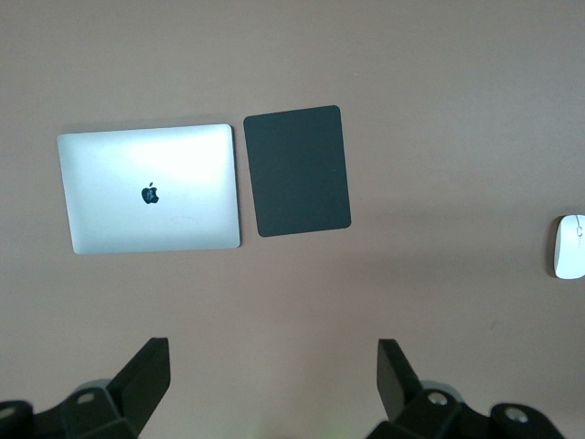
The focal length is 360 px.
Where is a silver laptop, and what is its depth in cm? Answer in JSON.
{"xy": [147, 189], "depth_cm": 61.2}
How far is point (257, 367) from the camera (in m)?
0.66
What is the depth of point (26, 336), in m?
0.67
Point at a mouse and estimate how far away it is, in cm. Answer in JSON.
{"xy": [569, 249], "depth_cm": 59.3}
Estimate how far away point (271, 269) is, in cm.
63.3
